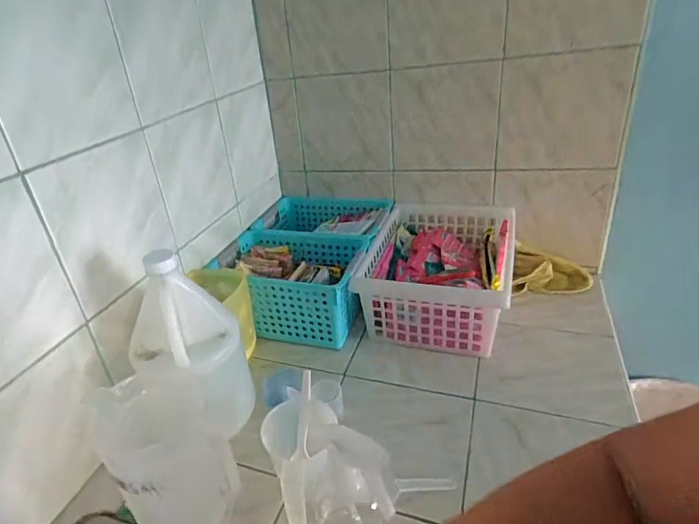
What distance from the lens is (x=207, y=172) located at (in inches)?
30.98

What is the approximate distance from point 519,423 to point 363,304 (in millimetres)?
280

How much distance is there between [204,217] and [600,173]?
711 millimetres

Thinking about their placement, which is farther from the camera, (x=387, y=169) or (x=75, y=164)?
(x=387, y=169)

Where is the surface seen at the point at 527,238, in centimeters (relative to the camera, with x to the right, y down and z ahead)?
(33.6, -4.5, 89.8)

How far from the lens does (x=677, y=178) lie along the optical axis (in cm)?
83.3

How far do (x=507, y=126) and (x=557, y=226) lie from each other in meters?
0.222

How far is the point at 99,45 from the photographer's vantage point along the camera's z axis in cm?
54.6

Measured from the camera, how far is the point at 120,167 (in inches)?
22.95

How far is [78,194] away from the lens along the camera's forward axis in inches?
20.29

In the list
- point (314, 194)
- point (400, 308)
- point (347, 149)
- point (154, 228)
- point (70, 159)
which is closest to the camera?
point (70, 159)

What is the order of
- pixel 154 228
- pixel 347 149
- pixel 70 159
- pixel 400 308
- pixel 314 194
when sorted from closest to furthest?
pixel 70 159 → pixel 154 228 → pixel 400 308 → pixel 347 149 → pixel 314 194

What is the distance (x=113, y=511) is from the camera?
54.7cm

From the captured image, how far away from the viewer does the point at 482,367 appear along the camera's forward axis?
731mm

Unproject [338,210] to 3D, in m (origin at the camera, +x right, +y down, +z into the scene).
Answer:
(-0.027, -0.117, 1.030)

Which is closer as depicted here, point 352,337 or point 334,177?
point 352,337

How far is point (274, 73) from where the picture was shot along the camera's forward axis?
2.860 ft

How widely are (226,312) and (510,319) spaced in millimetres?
508

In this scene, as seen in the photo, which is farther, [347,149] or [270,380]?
[347,149]

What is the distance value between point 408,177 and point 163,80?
1.623 ft

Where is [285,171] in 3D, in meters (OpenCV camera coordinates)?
(-0.143, -0.201, 0.991)

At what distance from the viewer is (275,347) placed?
812 millimetres

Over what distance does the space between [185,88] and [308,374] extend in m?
0.520
